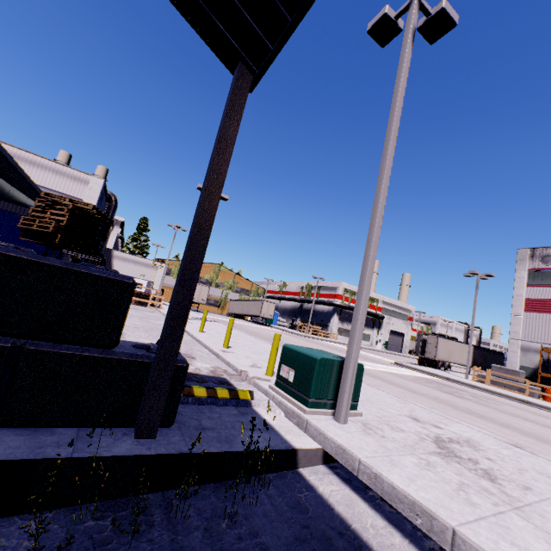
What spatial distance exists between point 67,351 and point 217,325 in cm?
1899

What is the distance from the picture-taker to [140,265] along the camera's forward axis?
33000 mm

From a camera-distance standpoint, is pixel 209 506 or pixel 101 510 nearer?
pixel 101 510

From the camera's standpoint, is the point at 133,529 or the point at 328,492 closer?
the point at 133,529

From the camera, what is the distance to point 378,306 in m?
57.3

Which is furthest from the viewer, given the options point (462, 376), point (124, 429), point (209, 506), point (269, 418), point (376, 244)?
point (462, 376)

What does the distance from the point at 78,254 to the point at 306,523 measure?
6.24 meters

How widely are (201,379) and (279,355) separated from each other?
6.52 metres

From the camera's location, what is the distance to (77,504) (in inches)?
113

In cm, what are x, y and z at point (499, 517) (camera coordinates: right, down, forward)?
(254, 275, 312)

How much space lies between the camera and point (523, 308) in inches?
1145

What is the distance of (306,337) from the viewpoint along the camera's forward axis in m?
39.4

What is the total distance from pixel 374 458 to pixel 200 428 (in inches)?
101

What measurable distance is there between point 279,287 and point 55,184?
54597mm

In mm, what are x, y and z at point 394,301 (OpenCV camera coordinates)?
(25874, 5698, 59781)

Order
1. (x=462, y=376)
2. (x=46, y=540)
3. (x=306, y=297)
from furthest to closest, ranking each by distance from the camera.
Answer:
(x=306, y=297) → (x=462, y=376) → (x=46, y=540)

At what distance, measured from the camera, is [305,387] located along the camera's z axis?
216 inches

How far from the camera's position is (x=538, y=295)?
28438 millimetres

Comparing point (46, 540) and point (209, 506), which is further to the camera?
point (209, 506)

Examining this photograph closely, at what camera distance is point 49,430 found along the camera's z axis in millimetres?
3258

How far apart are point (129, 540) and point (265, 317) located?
146ft

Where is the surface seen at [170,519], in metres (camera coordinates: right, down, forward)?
(-1.10, 2.57, 2.90)

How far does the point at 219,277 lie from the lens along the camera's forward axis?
5888cm
